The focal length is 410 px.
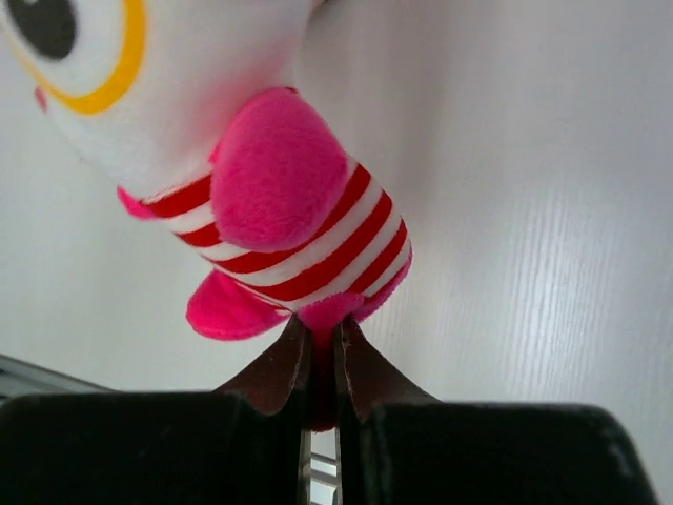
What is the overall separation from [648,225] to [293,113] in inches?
9.36

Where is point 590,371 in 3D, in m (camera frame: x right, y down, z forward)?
(0.160, 0.073, 0.256)

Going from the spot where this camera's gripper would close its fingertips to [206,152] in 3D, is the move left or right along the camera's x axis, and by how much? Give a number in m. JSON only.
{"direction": "left", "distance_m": 0.025}

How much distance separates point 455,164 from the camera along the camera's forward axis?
10.38 inches

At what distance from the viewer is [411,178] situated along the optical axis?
0.899ft

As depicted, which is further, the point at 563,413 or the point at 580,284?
the point at 580,284

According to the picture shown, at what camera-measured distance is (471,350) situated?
27.8 centimetres

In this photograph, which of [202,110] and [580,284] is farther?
[580,284]

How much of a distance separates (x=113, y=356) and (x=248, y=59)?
382 millimetres

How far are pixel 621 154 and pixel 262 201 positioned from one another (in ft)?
0.776

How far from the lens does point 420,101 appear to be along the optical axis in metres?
0.265

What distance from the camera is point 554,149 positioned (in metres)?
0.244

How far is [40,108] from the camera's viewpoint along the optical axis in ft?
1.213

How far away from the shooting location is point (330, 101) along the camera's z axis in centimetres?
28.3

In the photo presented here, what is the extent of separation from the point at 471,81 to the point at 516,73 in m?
0.026

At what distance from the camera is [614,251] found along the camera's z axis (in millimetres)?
242

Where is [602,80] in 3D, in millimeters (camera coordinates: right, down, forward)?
(151, -100, 232)

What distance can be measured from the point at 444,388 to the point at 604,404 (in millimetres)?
98

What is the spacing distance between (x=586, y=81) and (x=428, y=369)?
0.671 feet

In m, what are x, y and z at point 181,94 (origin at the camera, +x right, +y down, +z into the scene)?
(-0.032, -0.033, 0.083)

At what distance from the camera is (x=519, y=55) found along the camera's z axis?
0.243 metres

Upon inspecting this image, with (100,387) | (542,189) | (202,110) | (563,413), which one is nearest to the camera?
(563,413)

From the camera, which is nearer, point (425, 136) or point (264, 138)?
point (264, 138)

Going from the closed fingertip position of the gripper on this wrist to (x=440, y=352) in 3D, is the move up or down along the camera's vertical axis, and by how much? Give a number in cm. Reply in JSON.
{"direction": "down", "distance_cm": 4.7}

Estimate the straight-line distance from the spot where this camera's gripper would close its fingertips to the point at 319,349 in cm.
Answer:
4.5

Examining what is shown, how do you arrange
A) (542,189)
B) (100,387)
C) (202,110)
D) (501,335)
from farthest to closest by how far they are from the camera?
1. (100,387)
2. (501,335)
3. (542,189)
4. (202,110)

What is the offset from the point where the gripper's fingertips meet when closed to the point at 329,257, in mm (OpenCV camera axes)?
(2, -20, -43)
